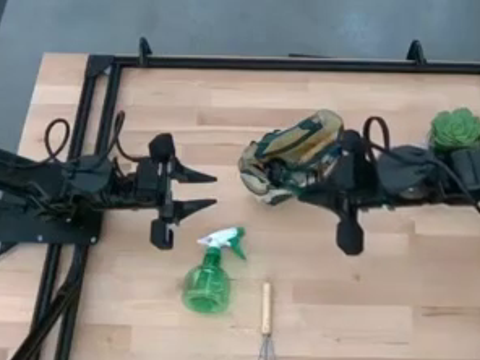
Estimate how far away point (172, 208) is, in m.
0.84
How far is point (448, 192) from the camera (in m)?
0.70
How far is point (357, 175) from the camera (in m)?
0.71
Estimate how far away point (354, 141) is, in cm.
79.4
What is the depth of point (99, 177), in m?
0.77
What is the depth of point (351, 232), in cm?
72.9
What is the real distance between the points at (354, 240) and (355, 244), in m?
0.008
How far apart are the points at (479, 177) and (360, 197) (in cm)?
16.2
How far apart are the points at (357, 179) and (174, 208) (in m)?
0.31
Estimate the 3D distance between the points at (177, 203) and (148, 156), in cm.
9.1
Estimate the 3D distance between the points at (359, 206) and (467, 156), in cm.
17.1
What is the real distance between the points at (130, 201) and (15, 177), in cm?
17.7
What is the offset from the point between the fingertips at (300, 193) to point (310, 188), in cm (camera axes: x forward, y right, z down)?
-1.1, 1.5, -0.9
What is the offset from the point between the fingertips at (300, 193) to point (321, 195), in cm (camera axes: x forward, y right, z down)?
-3.0, 3.2, 0.0
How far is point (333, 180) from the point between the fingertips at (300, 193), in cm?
6.3
